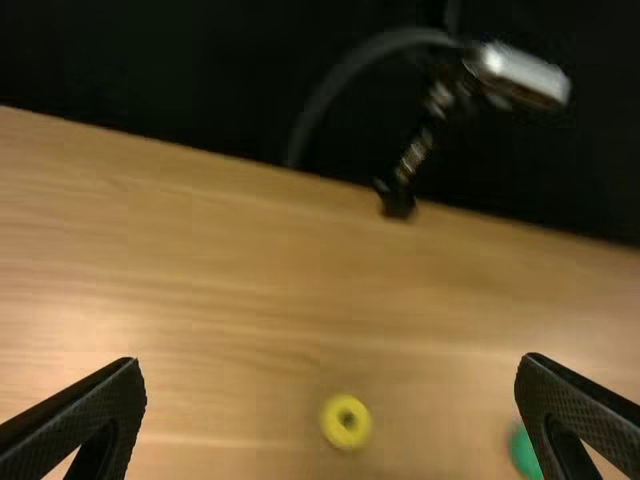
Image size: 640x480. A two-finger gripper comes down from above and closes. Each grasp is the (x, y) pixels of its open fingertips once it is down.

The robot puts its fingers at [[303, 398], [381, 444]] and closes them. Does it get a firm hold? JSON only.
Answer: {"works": true}

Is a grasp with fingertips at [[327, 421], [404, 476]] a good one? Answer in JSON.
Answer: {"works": false, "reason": "finger_hits_object"}

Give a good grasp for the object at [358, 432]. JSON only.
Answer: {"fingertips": [[327, 391], [357, 459]]}

